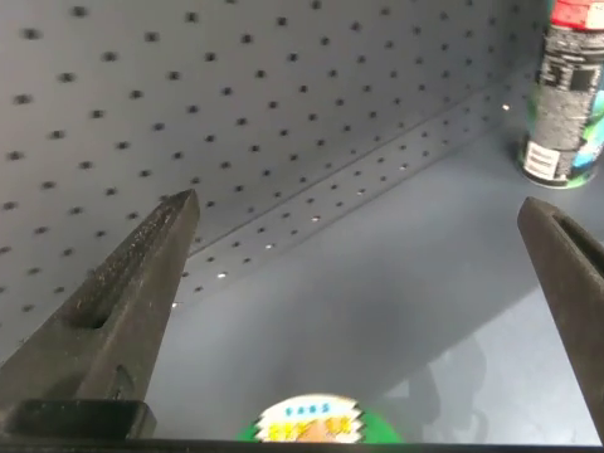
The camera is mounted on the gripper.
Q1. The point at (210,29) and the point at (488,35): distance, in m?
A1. Approximately 0.24 meters.

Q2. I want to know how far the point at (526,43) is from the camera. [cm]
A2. I'd estimate 36 centimeters.

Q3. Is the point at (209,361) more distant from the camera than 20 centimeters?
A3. Yes.

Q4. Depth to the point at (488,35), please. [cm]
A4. 34 centimeters, roughly.

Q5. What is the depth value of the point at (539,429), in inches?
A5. Maybe 9 inches.

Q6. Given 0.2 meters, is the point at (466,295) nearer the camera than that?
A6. No.

